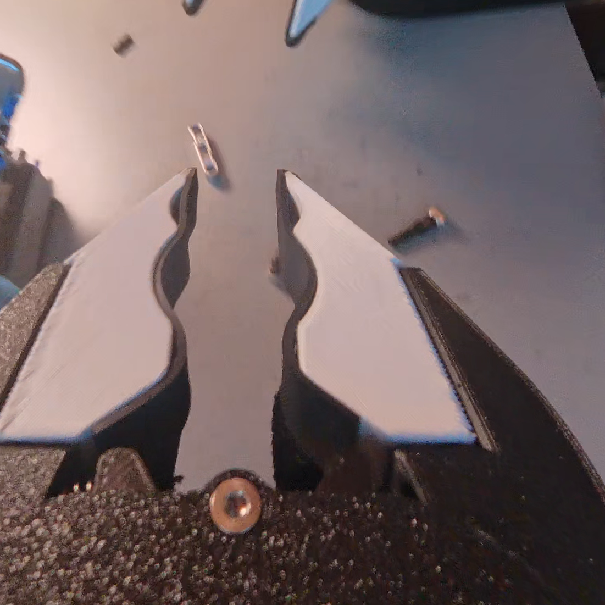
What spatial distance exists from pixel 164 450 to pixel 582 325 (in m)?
0.18

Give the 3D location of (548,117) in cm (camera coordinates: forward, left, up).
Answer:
(25.4, -13.6, 10.6)

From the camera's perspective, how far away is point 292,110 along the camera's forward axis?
0.828 ft

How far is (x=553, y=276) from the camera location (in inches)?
8.56

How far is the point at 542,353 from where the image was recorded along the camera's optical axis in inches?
8.03

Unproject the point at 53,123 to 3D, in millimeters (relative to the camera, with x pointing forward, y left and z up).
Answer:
(243, 156, 111)

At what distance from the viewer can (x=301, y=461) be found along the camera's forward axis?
183mm

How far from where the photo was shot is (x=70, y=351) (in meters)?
0.07

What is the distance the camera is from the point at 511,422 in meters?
0.07

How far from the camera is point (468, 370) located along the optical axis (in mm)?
81

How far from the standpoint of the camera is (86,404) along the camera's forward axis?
6.7 centimetres

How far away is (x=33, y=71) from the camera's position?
26.0 centimetres

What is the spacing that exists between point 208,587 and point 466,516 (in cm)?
3.2

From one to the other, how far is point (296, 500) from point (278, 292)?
153 millimetres

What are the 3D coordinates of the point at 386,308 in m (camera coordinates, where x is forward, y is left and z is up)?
(0.089, -0.015, 0.000)
